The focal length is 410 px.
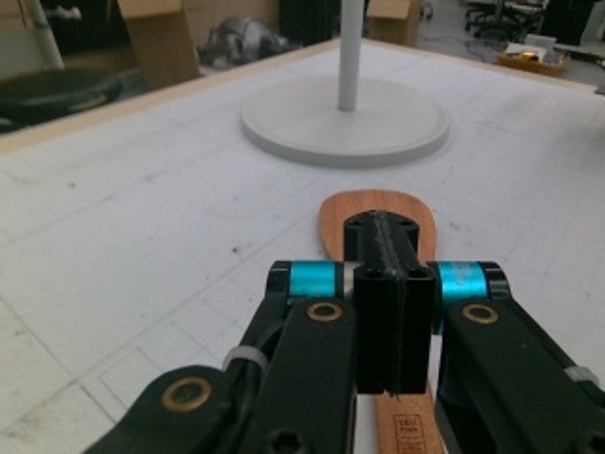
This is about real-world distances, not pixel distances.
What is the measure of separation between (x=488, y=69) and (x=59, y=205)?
0.55 metres

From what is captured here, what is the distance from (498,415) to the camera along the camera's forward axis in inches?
1.97

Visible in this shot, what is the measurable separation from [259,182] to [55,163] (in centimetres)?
17.3

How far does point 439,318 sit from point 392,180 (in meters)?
0.26

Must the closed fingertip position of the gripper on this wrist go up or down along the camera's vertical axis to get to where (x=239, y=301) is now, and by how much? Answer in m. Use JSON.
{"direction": "down", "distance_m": 0.033}

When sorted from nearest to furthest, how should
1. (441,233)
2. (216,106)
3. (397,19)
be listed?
(441,233) < (216,106) < (397,19)

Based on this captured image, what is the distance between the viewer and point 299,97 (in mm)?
445

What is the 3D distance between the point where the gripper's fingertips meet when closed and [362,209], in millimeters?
175

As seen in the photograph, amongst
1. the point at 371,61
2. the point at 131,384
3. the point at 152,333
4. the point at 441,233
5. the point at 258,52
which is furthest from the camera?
the point at 258,52

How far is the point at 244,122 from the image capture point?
0.39 meters

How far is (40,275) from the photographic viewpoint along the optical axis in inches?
9.69

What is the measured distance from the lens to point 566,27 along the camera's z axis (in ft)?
9.40

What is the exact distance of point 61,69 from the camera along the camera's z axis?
1215 millimetres

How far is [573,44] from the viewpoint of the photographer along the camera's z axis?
2.89 meters

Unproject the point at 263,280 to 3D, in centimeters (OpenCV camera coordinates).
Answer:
(-2.1, 3.1, 23.7)

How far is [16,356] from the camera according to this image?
202 millimetres

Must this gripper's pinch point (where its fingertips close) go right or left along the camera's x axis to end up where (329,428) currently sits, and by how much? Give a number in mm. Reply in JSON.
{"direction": "left", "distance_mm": 16}

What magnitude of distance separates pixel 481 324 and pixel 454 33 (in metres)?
3.98

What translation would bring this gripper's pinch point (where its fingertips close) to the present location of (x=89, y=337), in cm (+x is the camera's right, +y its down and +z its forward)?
(-12.3, 4.7, 9.7)

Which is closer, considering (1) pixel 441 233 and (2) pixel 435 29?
(1) pixel 441 233

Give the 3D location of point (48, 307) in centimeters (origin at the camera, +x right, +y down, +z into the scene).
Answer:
(-13.3, 4.2, 22.6)

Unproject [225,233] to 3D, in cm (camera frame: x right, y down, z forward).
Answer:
(-4.9, 0.4, 27.3)

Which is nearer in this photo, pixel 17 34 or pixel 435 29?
pixel 17 34

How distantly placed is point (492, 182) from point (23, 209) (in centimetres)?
34.8

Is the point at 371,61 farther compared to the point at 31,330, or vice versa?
the point at 371,61

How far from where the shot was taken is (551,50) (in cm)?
266.7

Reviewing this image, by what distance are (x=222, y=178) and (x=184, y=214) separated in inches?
2.04
